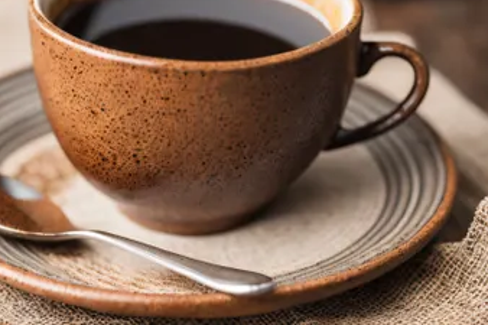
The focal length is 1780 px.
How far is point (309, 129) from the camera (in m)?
0.488
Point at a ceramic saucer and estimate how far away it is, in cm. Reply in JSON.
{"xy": [277, 243], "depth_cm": 49.7}
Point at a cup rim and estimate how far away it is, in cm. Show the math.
Pixel: (182, 62)
Edges: (29, 7), (361, 19)
Size in the image = sqrt((361 - 29)^2 + (19 - 7)^2) = 332 px
Physical size: about 9.0 cm
Depth = focal length * physical size / size in the image = 1780 * 9.0 / 332 = 48.3 cm
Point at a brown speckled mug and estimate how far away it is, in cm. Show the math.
Pixel: (202, 106)
Edges: (38, 83), (425, 88)
Size in the image = sqrt((425 - 38)^2 + (88 - 83)^2) = 387 px
Physical size: about 10.5 cm
Depth = focal length * physical size / size in the image = 1780 * 10.5 / 387 = 48.3 cm
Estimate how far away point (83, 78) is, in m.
0.478
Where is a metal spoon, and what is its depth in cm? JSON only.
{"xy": [57, 226], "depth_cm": 49.7}
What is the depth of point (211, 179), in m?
0.482
